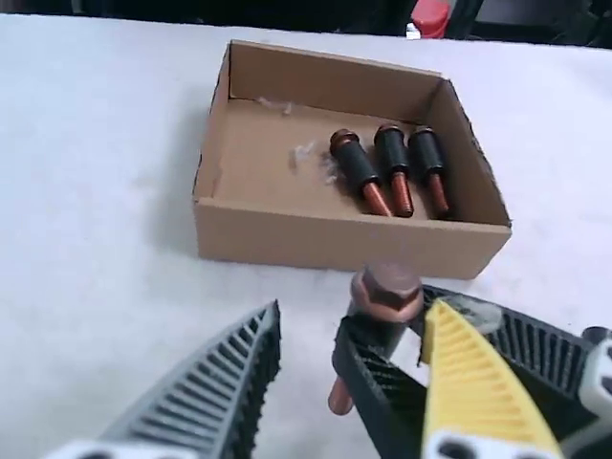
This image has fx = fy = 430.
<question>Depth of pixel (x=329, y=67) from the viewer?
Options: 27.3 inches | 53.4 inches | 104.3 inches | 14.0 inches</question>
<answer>14.0 inches</answer>
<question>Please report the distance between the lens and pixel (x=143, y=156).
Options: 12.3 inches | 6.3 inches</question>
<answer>12.3 inches</answer>
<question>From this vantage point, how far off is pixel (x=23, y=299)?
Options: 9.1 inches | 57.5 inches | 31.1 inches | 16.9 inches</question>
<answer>9.1 inches</answer>
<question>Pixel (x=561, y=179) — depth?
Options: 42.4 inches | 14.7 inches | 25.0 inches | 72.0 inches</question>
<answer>14.7 inches</answer>
